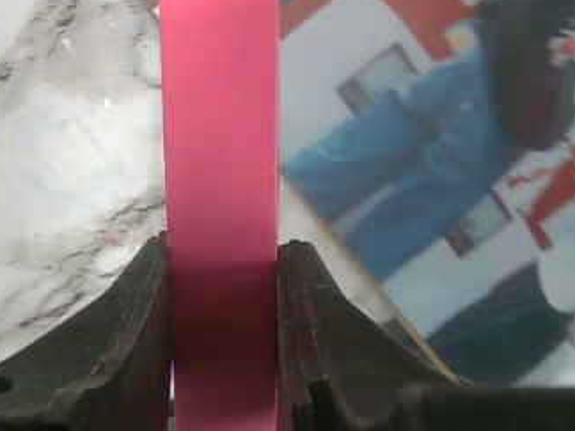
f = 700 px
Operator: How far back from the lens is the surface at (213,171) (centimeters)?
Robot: about 12.1 centimeters
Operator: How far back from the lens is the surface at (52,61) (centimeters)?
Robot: about 25.0 centimeters
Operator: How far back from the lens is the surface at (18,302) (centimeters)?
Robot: about 29.0 centimeters
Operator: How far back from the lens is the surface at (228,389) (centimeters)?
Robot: about 13.7 centimeters
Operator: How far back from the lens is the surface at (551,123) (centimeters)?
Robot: about 31.3 centimeters
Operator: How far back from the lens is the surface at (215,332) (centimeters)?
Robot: about 13.3 centimeters
